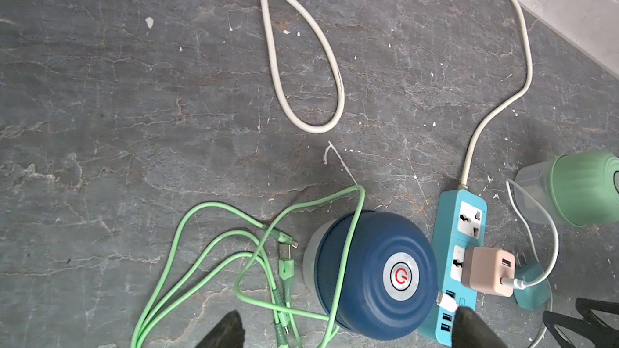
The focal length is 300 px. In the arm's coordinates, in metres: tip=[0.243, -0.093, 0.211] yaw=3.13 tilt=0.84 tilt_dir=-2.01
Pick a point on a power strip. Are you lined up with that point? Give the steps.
Power strip: at (460, 258)
Where the gripper would land if lowered straight down: (258, 278)
Error right in the picture: about 0.213 m
Error up in the picture: about 0.014 m
Picture right, in the arm's axes = (cos(yaw), sin(yaw)) = (cos(3.13), sin(3.13)) = (-1.000, 0.012)
Picture up, in the arm's axes = (-sin(yaw), cos(yaw)) = (-0.012, -1.000)
Move = error right * picture right + error up * picture up = 0.213 * (-1.000, 0.012) + 0.014 * (-0.012, -1.000) = (-0.213, -0.011) m
Goal = tip + move = (0.243, -0.093) + (-0.213, -0.011) = (0.030, -0.104) m
Length of the move = sqrt((-0.213)^2 + (-0.011)^2) = 0.213 m
Lined up (within 0.02 m)? 0.213 >= 0.02, so no
